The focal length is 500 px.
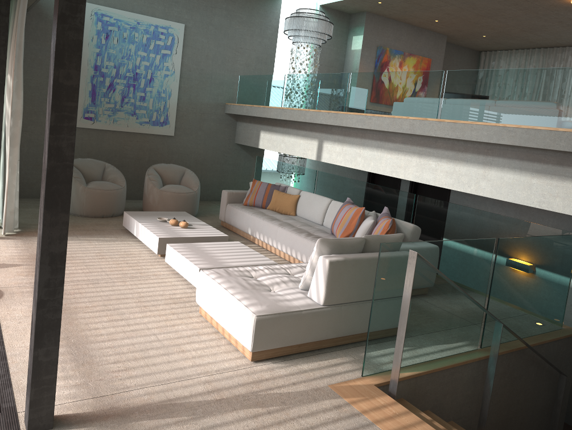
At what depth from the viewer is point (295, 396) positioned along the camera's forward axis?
3333mm

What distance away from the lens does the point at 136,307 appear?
14.5 ft

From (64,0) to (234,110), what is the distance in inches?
286

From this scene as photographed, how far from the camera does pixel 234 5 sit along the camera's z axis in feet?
30.9

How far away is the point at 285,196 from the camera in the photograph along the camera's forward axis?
7.50 metres

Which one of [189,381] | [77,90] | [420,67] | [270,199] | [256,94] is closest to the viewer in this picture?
[77,90]

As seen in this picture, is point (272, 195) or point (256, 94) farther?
point (256, 94)

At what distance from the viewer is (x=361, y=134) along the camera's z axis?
6974 mm

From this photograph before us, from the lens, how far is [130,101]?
344 inches

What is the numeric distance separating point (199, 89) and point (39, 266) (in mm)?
7410

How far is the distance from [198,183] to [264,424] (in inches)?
230

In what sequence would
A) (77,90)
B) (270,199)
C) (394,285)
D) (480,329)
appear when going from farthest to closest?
(270,199)
(480,329)
(394,285)
(77,90)

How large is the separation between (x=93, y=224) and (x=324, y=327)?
4393mm

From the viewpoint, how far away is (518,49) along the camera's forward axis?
12.6 m

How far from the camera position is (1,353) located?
11.1 ft

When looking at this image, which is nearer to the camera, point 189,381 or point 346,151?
point 189,381

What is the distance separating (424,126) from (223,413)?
3.91 metres

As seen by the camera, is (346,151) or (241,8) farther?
(241,8)

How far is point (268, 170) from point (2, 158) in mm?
4877

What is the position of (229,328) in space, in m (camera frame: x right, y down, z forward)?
(-0.42, 0.85, 3.87)

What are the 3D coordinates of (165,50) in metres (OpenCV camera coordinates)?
(-2.18, -2.96, 8.87)

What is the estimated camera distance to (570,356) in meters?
5.19

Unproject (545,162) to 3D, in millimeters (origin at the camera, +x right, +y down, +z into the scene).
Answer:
(2498, -502, 4821)
